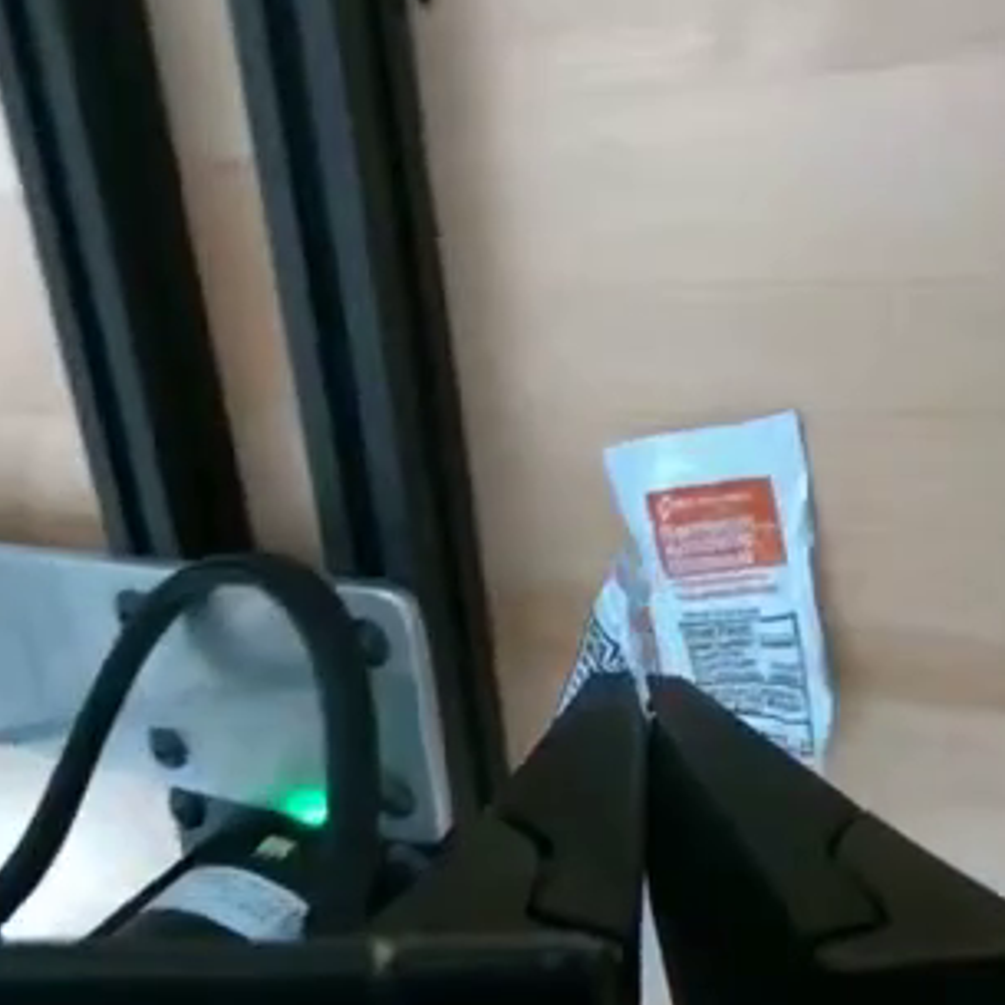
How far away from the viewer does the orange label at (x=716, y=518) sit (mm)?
167 millimeters from the camera.

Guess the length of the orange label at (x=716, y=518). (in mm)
Best guess, 20 millimeters.

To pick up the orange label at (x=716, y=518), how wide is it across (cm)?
roughly 1.4 centimeters

